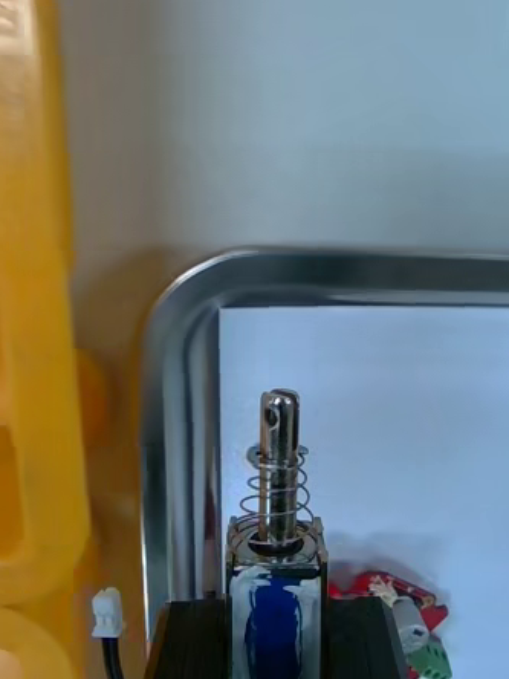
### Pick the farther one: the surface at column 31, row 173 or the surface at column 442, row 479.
surface at column 442, row 479

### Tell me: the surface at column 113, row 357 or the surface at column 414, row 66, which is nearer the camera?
surface at column 414, row 66

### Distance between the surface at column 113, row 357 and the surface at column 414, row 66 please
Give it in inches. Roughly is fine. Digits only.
5

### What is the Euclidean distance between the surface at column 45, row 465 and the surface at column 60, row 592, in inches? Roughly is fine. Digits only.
2

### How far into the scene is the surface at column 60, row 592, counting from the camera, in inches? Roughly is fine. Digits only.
7

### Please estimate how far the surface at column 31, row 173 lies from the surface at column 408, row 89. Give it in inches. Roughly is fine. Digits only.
5

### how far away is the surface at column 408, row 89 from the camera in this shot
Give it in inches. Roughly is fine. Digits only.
7

